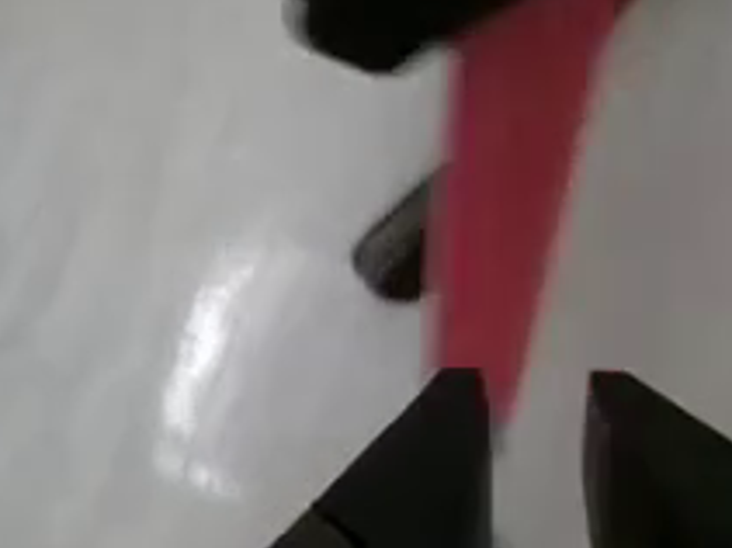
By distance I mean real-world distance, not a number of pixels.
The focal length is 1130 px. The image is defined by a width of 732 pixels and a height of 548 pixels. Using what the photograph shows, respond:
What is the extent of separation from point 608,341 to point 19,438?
0.494ft

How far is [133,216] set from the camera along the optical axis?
11.55 inches

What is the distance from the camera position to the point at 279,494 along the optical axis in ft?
0.934

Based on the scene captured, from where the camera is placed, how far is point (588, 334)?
27.6 centimetres

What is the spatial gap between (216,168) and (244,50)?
3.1 centimetres

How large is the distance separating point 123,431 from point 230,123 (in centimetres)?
8.3

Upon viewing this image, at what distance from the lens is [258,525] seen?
0.933ft

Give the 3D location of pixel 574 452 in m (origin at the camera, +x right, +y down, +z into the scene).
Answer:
(0.051, 0.043, 0.273)

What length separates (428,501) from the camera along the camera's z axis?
0.078 meters

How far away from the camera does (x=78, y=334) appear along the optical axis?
11.56 inches

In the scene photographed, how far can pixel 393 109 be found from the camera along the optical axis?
28.2 centimetres

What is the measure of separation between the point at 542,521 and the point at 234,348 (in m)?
0.088

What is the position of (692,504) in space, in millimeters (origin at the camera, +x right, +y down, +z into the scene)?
(22, 16, 76)

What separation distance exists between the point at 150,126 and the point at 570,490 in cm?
14.1

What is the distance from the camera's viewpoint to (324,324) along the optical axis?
0.285 metres

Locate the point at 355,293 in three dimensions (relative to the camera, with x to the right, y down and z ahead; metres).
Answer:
(-0.002, 0.005, 0.283)

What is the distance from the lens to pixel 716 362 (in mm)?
275
